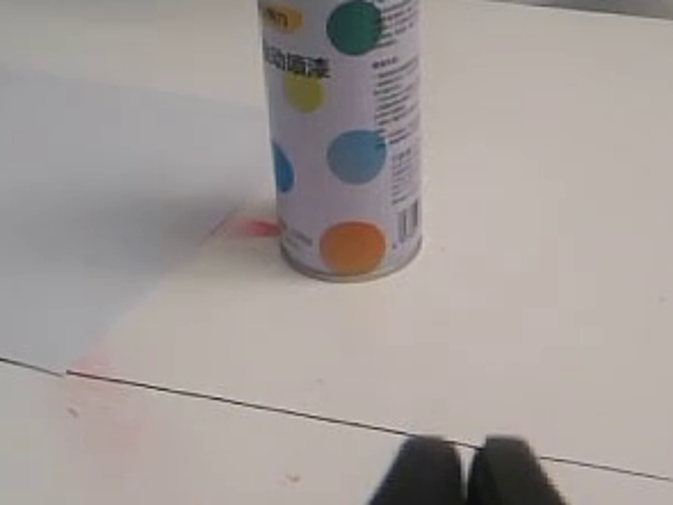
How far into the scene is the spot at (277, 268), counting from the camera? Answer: 47.7 cm
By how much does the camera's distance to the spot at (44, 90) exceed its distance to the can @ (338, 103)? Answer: 20.7 cm
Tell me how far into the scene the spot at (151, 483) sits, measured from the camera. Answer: 37.5 cm
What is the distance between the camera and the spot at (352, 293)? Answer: 45.9 cm
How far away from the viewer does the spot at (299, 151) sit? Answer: 43.5 cm
